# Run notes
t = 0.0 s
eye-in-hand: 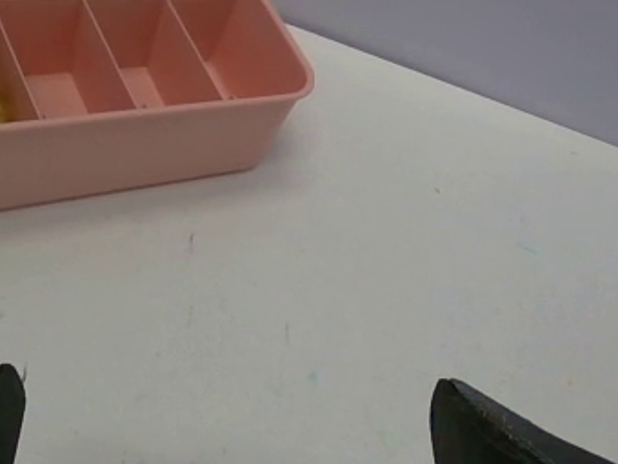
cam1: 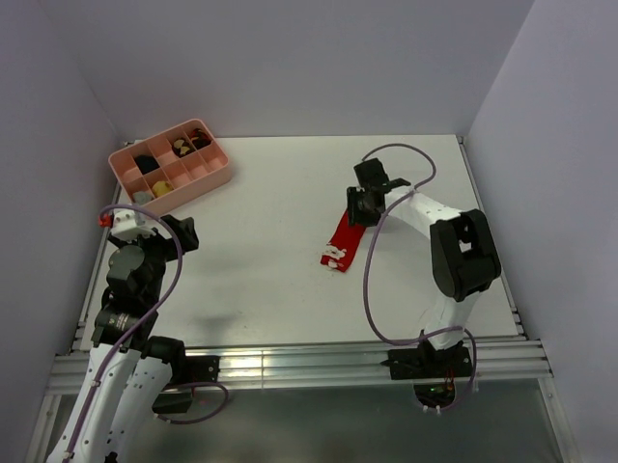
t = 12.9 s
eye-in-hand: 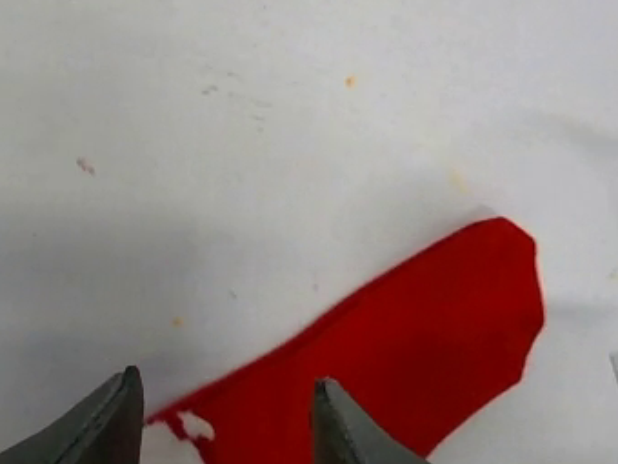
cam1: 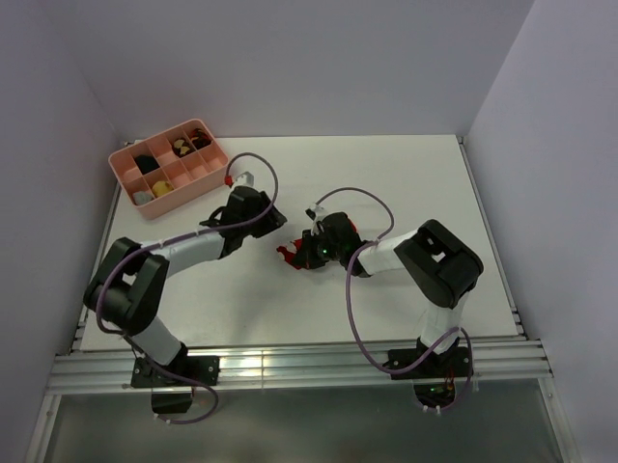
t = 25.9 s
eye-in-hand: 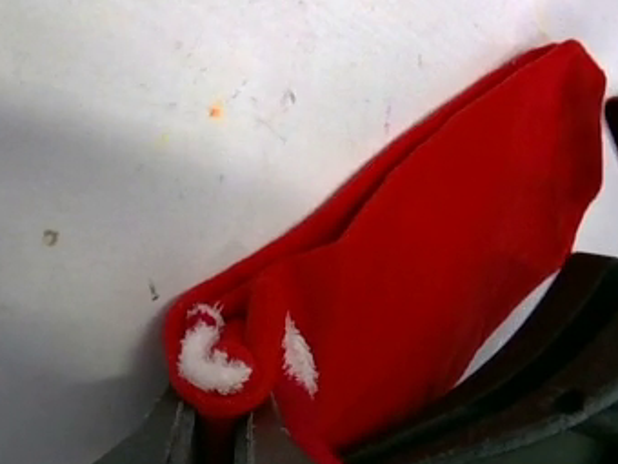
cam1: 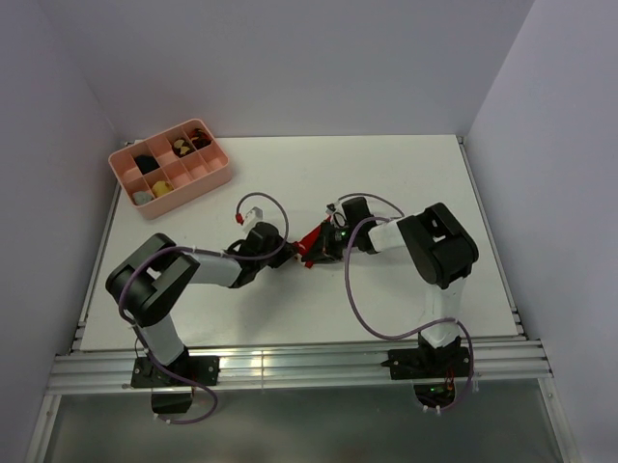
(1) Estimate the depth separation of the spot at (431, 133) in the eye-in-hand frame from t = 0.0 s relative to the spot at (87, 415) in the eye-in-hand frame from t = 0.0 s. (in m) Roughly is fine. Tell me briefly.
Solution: The spot at (431, 133) in the eye-in-hand frame from t = 0.0 s is 0.27 m farther back.
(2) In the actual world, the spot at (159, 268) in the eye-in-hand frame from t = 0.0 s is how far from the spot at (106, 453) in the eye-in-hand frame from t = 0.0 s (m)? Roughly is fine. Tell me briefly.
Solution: Best guess: 0.13 m.
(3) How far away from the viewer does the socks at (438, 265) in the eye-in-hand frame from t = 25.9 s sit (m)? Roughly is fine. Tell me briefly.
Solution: It's about 0.20 m away.
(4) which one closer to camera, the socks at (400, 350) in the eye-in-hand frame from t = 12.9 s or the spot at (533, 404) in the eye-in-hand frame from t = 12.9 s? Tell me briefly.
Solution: The socks at (400, 350) in the eye-in-hand frame from t = 12.9 s is closer.
